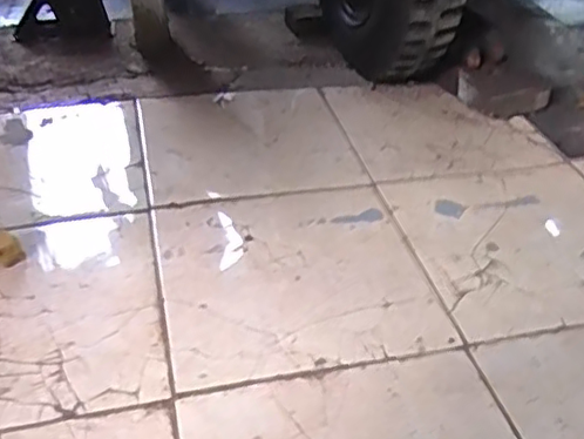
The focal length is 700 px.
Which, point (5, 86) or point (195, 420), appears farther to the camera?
point (5, 86)

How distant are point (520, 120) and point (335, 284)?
0.66 m

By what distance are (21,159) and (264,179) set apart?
0.45 meters

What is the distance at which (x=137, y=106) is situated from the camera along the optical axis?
1.50m

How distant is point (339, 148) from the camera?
1.40 meters

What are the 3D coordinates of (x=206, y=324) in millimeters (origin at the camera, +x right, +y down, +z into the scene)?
(-119, 147, 992)

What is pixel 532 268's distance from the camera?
1.11 metres

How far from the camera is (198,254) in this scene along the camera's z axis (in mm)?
1123

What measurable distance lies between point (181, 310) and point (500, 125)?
0.83 meters

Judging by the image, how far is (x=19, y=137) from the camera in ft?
4.44

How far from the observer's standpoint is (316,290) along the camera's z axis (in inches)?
41.69

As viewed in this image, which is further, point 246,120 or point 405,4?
point 246,120

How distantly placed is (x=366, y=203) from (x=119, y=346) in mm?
503

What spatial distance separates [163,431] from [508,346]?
1.558 feet

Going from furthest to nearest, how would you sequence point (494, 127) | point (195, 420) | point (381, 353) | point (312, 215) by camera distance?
1. point (494, 127)
2. point (312, 215)
3. point (381, 353)
4. point (195, 420)

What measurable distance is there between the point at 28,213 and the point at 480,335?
766 mm

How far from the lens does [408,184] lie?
4.276 feet

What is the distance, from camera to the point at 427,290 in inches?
41.56

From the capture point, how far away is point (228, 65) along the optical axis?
1651 millimetres

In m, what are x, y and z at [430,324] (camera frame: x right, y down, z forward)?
(0.198, 0.150, 1.004)

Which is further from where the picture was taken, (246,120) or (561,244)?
(246,120)

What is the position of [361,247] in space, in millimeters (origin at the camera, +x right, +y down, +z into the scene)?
(114, 45, 1145)

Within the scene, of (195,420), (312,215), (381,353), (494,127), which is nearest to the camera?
(195,420)
